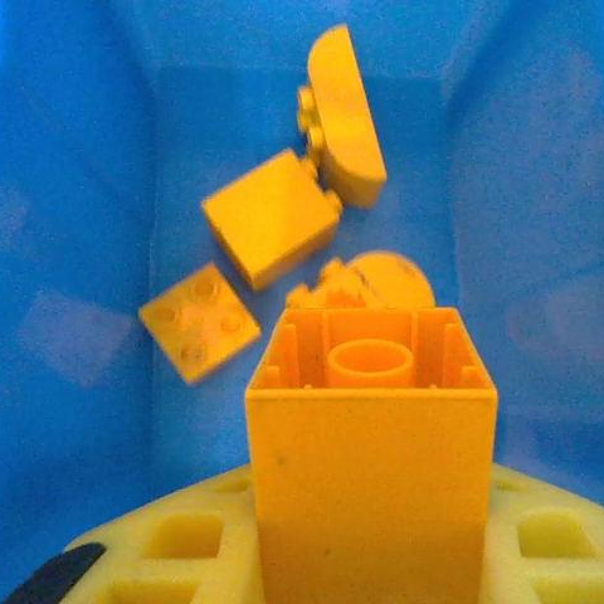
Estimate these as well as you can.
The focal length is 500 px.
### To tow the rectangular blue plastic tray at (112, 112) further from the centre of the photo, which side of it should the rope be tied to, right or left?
left

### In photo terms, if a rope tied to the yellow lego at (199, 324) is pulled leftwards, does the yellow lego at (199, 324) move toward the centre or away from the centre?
away from the centre

